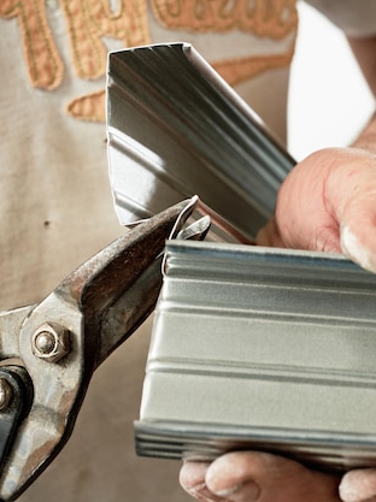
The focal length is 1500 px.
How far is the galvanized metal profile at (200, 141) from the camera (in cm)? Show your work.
Edges: (131, 48), (131, 226)
Real size ≈ 6.4 cm
Apparent size = 226 - 48 = 178 px
Distance from the camera = focal length × real size / apparent size = 1500 × 6.4 / 178 = 53.9 cm
